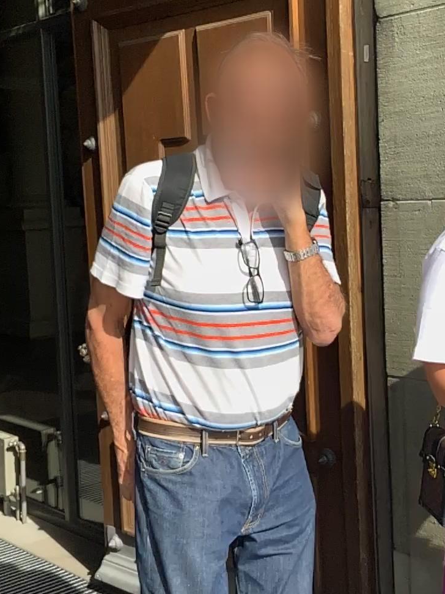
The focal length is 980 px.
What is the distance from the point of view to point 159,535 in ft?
6.52

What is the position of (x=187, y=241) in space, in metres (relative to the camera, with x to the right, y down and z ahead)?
(-0.07, -0.11, 1.93)

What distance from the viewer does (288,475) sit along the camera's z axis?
7.10ft

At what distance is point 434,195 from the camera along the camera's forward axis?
103 inches

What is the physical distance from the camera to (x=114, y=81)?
3.52 metres

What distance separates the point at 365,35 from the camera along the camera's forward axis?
8.98 feet

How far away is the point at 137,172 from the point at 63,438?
9.39ft

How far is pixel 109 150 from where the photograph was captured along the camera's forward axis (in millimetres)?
3541

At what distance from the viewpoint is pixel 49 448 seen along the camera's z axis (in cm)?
458

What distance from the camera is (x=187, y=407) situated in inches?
77.4

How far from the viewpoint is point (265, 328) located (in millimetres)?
1997

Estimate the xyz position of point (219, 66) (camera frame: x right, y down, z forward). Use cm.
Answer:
(-1, -74, 311)

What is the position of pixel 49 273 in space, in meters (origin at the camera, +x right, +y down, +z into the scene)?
(-0.80, -0.11, 4.55)
